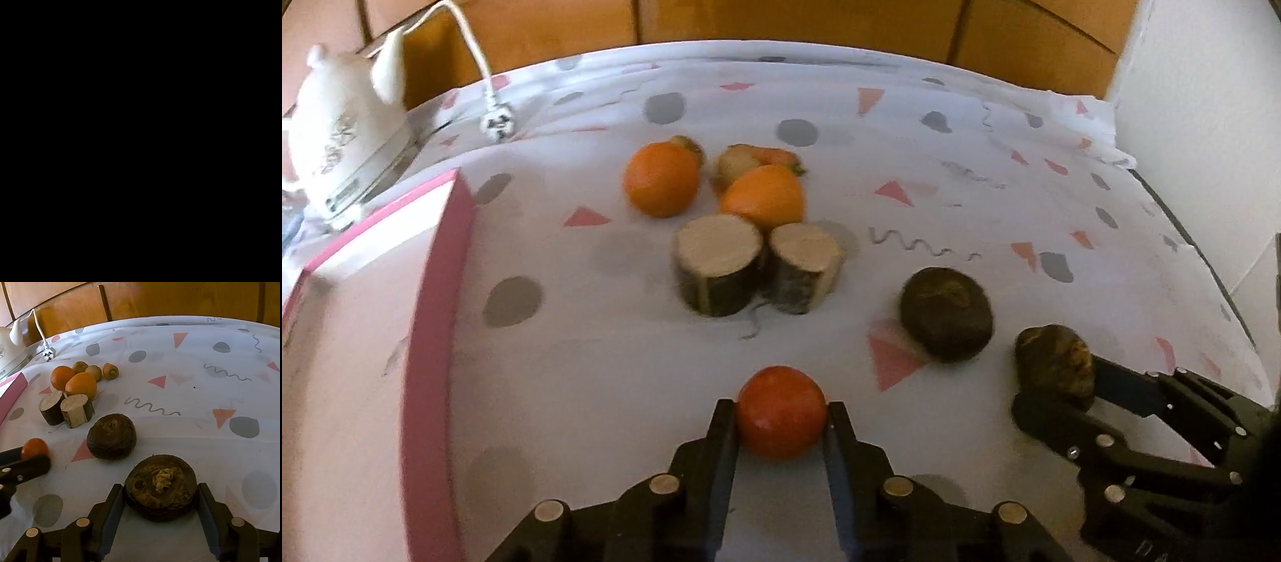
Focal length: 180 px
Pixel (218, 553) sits 2.2 in from the camera.
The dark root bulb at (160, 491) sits 3.8 in from the camera.
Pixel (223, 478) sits 4.5 in from the camera.
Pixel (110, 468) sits 5.5 in from the camera.
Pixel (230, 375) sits 8.1 in from the camera.
